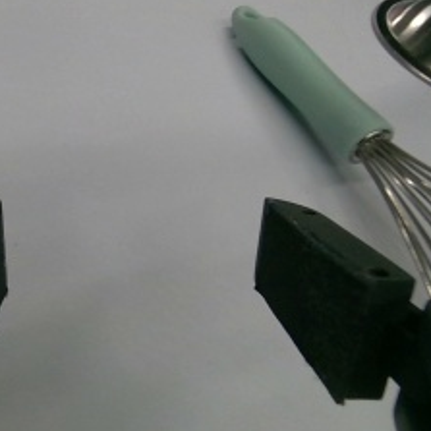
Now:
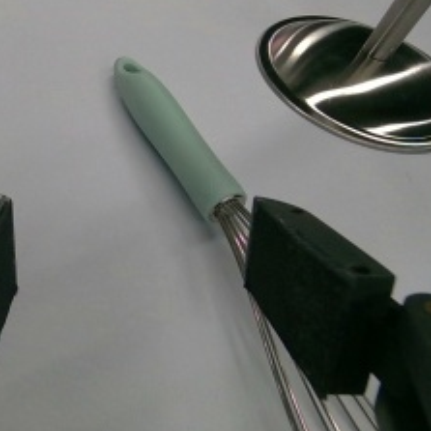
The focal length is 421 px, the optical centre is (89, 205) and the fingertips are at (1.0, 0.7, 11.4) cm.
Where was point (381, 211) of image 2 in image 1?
out of view
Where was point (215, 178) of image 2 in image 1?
[354, 115]
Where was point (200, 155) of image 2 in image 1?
[337, 94]
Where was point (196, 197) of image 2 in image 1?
[332, 136]
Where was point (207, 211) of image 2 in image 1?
[348, 150]
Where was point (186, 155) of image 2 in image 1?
[321, 94]
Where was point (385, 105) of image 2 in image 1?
out of view
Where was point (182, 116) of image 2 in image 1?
[313, 59]
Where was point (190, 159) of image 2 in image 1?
[325, 97]
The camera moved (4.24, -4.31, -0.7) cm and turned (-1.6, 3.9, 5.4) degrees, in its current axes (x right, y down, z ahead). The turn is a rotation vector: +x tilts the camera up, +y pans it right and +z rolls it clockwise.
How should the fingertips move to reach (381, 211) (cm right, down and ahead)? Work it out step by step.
Match in image 1: out of view, so can't triangulate
Estimated depth ≈ 22.9 cm
Right of the camera ≈ 16.1 cm
Down from the camera ≈ 0.4 cm
Offset = (right, down, depth) − fingertips = (16.1, 0.4, 22.9) − (1.0, 0.7, 11.4) = (15.1, -0.3, 11.5) cm
Would closing now pinch that exact spot? no
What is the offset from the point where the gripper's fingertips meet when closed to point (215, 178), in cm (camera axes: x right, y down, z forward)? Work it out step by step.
Match in image 1: (354, 115)
Lens distortion: small
Corrected for the turn = (354, 115) rotated by (1.6, -3.9, -5.4) degrees = (308, 84)
Parallax in y = 84 − 178 = -94 px
Pixels from centre = 84 − 205 = -121 px
Depth = (focal length × move down − pixels from centre × move ahead) ÷ parallax = (421 × (-4.31) − (-121) × (-0.7)) ÷ (-94) = (-1814.51 − 84.7) ÷ (-94) = -1899.21 ÷ (-94) = 20.2 cm
Right of the camera = (x − centre x) × depth ÷ focal length = (215 − 89) × 20.2 ÷ 421 = 6.0 cm
Down from the camera = (y − centre y) × depth ÷ focal length = (178 − 205) × 20.2 ÷ 421 = -1.3 cm
Offset = (right, down, depth) − fingertips = (6.0, -1.3, 20.2) − (1.0, 0.7, 11.4) = (5.0, -2.0, 8.8) cm
Would closing now pinch that exact spot? no
